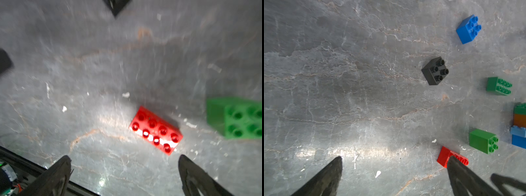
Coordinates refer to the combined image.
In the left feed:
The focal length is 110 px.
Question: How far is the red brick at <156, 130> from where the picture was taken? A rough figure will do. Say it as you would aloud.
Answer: fifteen centimetres

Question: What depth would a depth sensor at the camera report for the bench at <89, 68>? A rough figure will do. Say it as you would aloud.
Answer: seventeen centimetres

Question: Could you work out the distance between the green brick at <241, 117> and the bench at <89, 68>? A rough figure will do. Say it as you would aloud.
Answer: nineteen centimetres

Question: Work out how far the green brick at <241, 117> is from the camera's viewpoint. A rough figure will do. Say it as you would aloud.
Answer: eleven centimetres

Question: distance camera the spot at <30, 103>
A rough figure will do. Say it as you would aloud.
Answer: twenty centimetres

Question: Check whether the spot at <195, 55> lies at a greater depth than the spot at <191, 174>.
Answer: yep

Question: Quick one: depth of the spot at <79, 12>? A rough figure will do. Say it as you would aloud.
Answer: sixteen centimetres

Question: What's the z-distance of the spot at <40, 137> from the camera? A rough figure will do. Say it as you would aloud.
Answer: twenty-one centimetres

